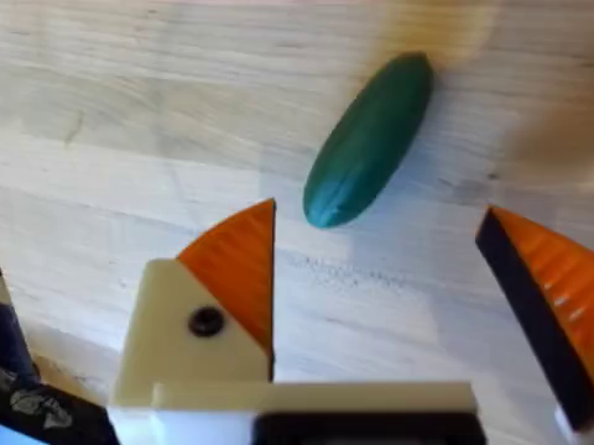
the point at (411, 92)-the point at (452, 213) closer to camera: The point at (411, 92)
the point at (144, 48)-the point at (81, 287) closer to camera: The point at (144, 48)
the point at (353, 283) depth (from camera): 10.2 inches
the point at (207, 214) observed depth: 10.9 inches
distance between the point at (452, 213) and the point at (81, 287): 10.9 inches
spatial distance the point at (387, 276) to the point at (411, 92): 3.9 inches
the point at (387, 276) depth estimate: 9.8 inches
